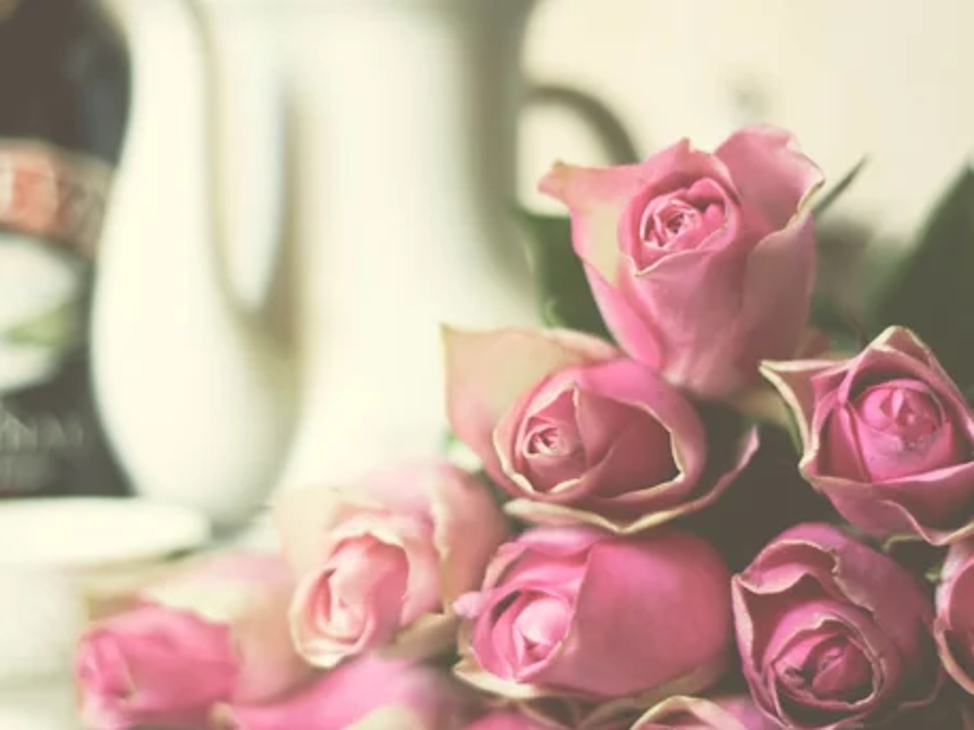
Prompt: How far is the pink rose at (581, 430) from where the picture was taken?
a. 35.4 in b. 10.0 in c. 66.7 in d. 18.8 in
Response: d. 18.8 in

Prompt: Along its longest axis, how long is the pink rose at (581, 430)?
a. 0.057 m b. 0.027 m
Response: a. 0.057 m

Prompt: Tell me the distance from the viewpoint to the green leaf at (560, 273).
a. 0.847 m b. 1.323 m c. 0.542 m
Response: c. 0.542 m

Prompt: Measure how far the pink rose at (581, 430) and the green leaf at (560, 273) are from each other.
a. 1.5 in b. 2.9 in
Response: b. 2.9 in

